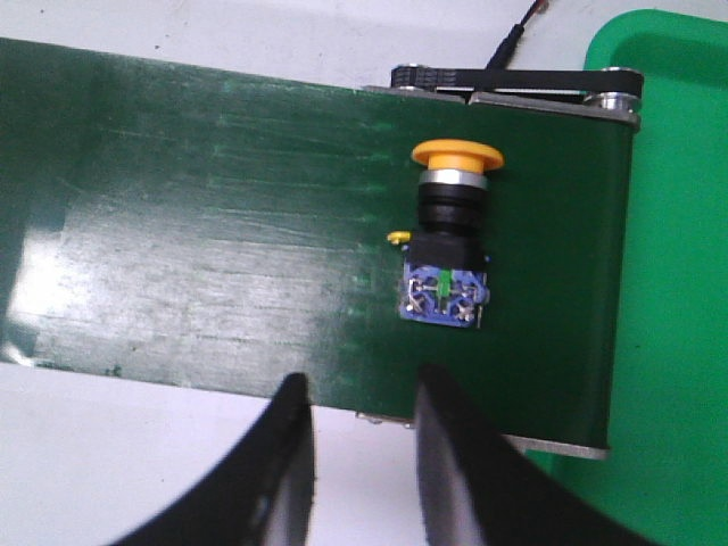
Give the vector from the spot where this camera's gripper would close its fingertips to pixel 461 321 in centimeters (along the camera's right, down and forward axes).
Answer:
(3.9, -0.6, 12.2)

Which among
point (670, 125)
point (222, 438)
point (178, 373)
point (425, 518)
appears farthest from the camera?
point (670, 125)

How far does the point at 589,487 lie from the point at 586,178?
164 millimetres

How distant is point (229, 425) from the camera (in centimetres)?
30.1

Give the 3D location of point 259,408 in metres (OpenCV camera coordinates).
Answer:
(-0.059, 0.080, 0.303)

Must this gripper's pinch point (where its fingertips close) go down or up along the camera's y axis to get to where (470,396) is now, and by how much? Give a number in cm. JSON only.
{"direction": "down", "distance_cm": 2.6}

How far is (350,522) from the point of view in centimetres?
29.9

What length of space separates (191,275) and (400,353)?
9.7 centimetres

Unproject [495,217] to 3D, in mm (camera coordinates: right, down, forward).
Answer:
(57, -19, 249)

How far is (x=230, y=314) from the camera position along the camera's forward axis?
0.789 ft

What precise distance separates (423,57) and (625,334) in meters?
0.195

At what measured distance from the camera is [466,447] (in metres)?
0.082

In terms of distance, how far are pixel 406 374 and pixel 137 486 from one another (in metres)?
0.163

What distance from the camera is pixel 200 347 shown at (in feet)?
0.782

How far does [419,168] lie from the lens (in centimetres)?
25.0

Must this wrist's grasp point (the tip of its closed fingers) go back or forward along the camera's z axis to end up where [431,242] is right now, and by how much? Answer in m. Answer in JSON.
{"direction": "forward", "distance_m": 0.123}

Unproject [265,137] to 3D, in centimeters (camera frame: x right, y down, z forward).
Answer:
(-4.6, -5.5, 24.9)

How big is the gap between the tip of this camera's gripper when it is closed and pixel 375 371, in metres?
0.125

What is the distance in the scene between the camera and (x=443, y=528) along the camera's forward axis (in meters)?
0.089

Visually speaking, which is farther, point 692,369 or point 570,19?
point 570,19

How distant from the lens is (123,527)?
0.293 m

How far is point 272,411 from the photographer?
0.311ft

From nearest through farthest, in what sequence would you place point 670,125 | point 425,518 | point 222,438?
point 425,518 → point 222,438 → point 670,125

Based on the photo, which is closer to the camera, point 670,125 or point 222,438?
point 222,438

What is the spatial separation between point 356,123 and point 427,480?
0.182m

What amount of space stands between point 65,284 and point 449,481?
21.2cm

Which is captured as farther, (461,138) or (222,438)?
(222,438)
